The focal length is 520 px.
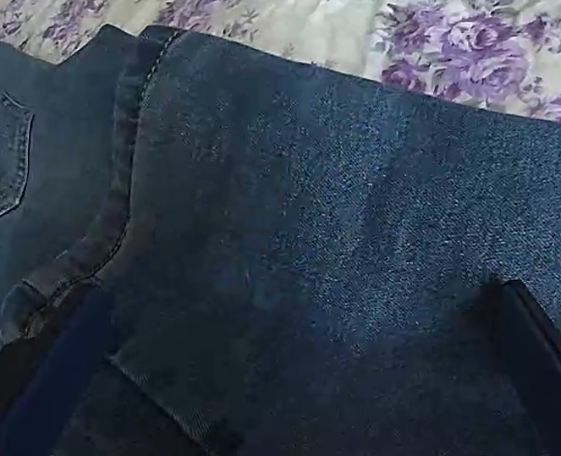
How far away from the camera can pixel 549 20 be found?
16.8 centimetres

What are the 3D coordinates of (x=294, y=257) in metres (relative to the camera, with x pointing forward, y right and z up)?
(0.141, 0.004, -0.008)

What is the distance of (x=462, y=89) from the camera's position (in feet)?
0.572

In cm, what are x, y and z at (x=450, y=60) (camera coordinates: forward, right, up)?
(18.2, 6.4, 6.2)

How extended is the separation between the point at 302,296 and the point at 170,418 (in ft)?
0.158

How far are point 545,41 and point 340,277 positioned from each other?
11.8cm

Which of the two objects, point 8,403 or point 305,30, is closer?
point 8,403

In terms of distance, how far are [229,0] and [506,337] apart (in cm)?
21.7

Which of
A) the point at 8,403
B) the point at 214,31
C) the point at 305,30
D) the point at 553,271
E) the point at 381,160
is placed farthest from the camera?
the point at 214,31

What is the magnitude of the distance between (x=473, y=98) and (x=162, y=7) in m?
0.214

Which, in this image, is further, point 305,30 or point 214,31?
point 214,31

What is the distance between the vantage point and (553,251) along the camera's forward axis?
11.5 centimetres

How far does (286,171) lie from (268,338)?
47mm

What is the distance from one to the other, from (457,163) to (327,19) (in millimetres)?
115

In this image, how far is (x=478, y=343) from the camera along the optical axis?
0.116m

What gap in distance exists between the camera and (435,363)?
0.388ft

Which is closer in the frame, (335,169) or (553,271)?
(553,271)

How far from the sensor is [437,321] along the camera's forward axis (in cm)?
12.2

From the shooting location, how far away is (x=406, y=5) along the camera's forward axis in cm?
20.4

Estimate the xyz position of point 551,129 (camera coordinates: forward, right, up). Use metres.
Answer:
(0.122, 0.071, 0.024)

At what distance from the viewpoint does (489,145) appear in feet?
0.421

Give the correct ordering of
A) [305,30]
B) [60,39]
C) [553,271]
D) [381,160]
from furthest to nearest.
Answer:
[60,39] > [305,30] > [381,160] > [553,271]

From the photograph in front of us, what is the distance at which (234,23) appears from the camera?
23.8cm
